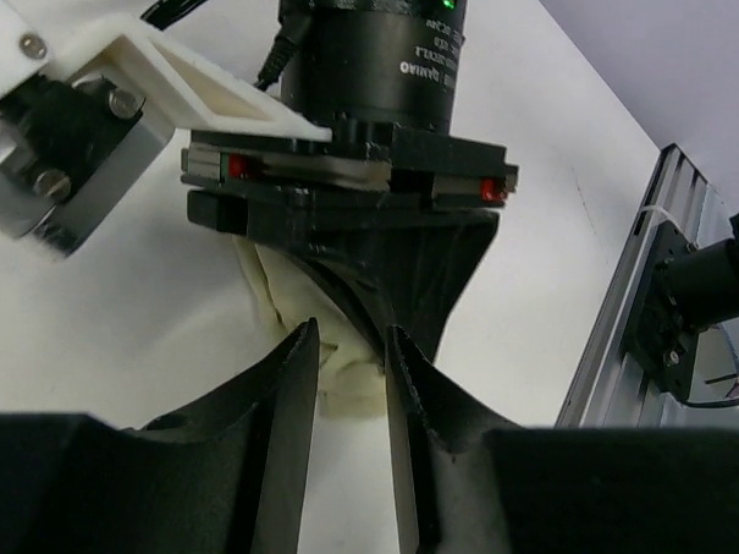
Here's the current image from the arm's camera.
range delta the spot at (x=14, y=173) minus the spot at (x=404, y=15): -4.5 centimeters
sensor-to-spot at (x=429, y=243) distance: 17.4 centimeters
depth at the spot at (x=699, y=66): 55.0 centimeters
